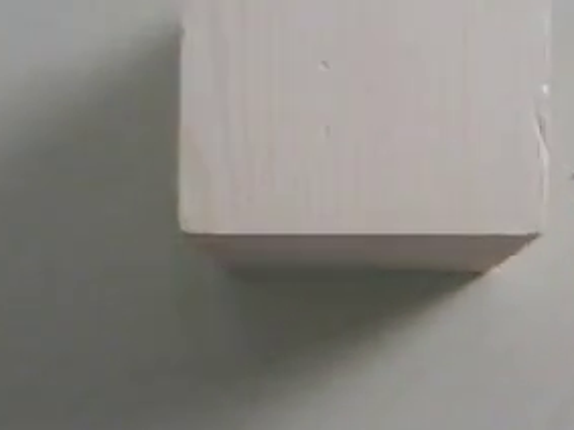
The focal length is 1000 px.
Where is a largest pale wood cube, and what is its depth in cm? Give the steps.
Position in the image: (368, 78)
Endpoints: (181, 85), (548, 85)
Span in the image = 548 - 181 = 367 px
Real span ≈ 8.0 cm
Distance from the camera = focal length × real span / span in the image = 1000 × 8.0 / 367 = 21.8 cm
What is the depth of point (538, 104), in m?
0.22
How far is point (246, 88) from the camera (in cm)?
21.6
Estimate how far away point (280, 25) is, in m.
0.22
